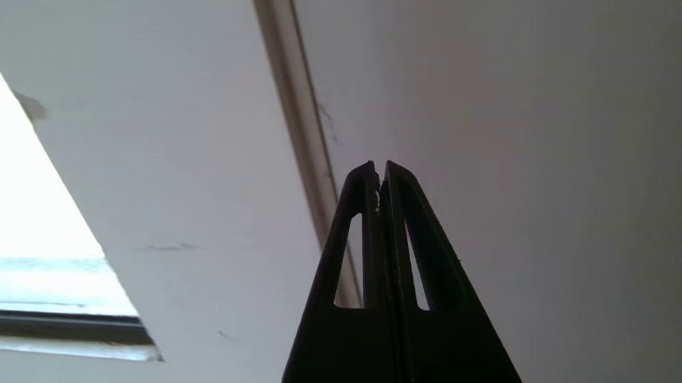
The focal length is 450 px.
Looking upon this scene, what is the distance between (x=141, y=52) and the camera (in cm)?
55.7

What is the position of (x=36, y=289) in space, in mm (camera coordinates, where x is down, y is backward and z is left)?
(233, -1042, 721)

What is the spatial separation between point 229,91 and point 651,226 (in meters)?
0.551

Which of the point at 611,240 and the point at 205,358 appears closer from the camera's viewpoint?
the point at 611,240

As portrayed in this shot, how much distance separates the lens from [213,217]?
26.26 inches

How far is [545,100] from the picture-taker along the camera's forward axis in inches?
19.75

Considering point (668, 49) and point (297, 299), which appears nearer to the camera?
point (668, 49)

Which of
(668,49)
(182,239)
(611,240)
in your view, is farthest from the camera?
(182,239)

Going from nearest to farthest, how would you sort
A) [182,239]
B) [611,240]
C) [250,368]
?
1. [611,240]
2. [182,239]
3. [250,368]

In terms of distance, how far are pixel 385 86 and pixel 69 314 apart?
0.962 meters

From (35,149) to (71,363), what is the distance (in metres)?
0.528

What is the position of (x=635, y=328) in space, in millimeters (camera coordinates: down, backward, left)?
(198, -631, -424)

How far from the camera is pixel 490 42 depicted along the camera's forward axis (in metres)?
0.489

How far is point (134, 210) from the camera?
2.302 feet

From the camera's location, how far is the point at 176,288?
0.775m

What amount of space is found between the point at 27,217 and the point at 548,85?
0.986 m

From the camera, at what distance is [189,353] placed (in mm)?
871

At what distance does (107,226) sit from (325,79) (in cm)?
45.8

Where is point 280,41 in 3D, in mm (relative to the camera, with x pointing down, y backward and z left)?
(-183, -543, 73)

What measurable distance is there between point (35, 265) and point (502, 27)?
1059mm

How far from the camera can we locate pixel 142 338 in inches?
37.79

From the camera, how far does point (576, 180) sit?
540 millimetres

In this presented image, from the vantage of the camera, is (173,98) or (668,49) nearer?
(668,49)
